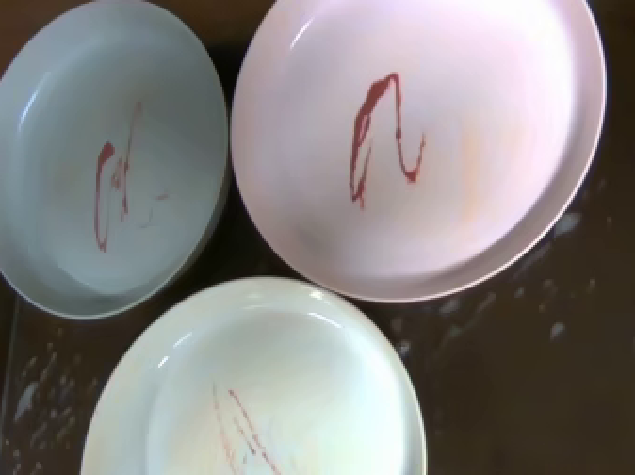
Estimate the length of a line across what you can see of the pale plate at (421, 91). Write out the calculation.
Real size ≈ 18.3 cm
Edges: (232, 141), (598, 141)
Apparent size = 598 − 232 = 366 px
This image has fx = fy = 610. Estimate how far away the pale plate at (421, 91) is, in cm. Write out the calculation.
Depth = focal length × real size / apparent size = 610 × 18.3 / 366 = 30.5 cm
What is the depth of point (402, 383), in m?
0.287
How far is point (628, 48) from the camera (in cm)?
29.4
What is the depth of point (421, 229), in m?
0.310
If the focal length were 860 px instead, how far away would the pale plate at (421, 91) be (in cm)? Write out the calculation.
Depth = focal length × real size / apparent size = 860 × 18.3 / 366 = 43.0 cm
